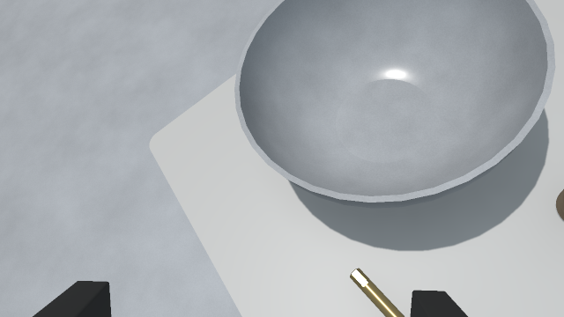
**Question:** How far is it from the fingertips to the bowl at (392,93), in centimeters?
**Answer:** The gap is 20.0 cm.

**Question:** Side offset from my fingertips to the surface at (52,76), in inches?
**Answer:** Estimate: 9.1 in to the left.

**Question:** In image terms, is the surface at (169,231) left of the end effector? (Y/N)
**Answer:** Y

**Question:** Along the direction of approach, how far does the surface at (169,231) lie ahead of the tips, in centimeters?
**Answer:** Something like 16.4 cm.

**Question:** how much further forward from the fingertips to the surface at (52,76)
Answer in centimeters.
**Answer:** The surface at (52,76) is 30.2 cm ahead.

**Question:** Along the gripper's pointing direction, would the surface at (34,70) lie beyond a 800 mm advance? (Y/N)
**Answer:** N

